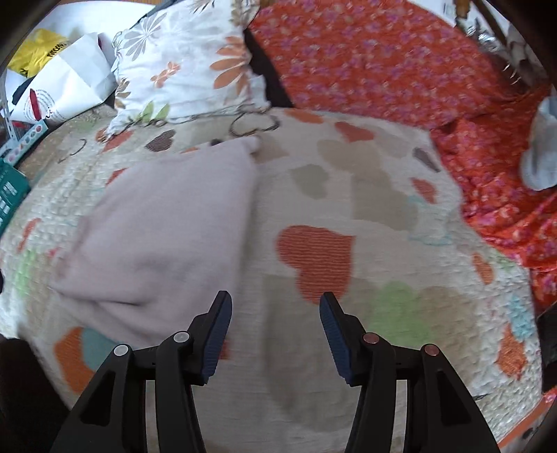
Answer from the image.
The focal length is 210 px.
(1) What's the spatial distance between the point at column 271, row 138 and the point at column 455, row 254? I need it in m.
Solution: Roughly 0.357 m
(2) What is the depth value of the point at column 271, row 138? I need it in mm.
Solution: Roughly 351 mm
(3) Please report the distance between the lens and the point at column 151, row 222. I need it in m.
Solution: Roughly 0.182 m
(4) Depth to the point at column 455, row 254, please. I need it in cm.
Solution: Roughly 22.7 cm
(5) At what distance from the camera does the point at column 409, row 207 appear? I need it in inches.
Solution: Roughly 10.8 in
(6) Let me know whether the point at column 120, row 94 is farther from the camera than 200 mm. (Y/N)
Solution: Y
